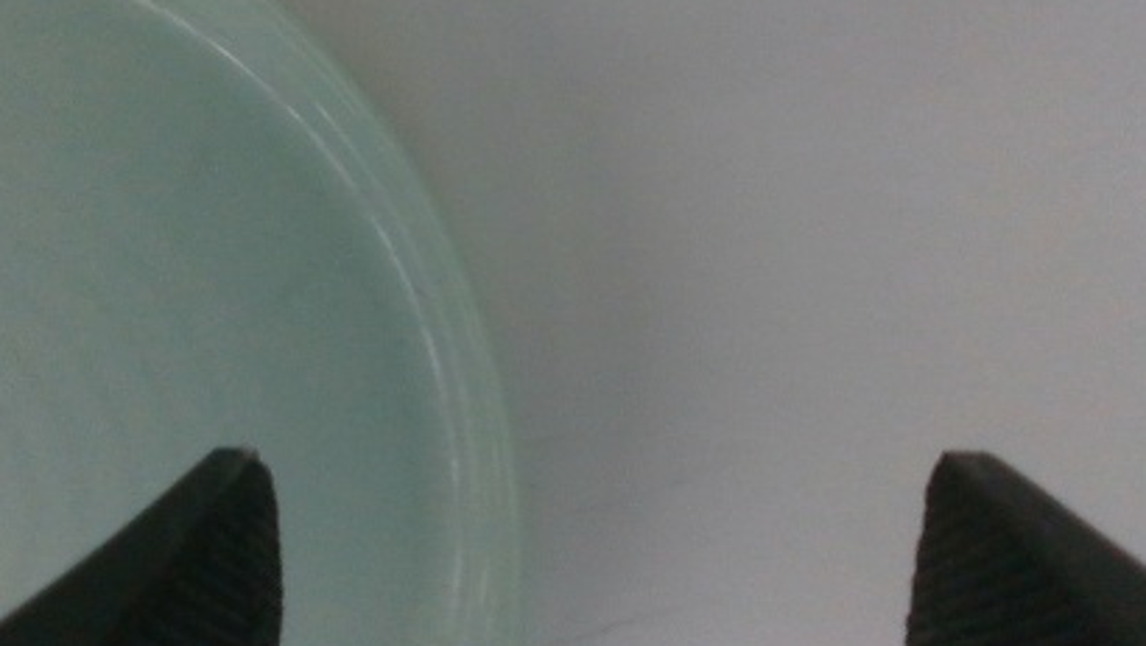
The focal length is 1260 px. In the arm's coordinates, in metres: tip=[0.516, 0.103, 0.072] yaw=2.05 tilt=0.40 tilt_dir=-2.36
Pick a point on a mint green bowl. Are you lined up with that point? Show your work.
Mint green bowl: pixel (43, 244)
Going straight down, the gripper lands at: (632, 436)
Gap right in the picture ≈ -0.085 m
Gap up in the picture ≈ 0.026 m
Picture right, in the arm's axes = (cos(yaw), sin(yaw)) = (cos(2.05), sin(2.05)) = (-0.461, 0.887)
Picture up, in the arm's axes = (-sin(yaw), cos(yaw)) = (-0.887, -0.461)
Move = gap right * picture right + gap up * picture up = -0.085 * (-0.461, 0.887) + 0.026 * (-0.887, -0.461) = (0.016, -0.087) m
New position = tip + move = (0.516, 0.103) + (0.016, -0.087) = (0.532, 0.016) m
Length of the move = sqrt(0.016^2 + (-0.087)^2) = 0.088 m
Lined up (within 0.02 m)? 0.088 >= 0.02, so no
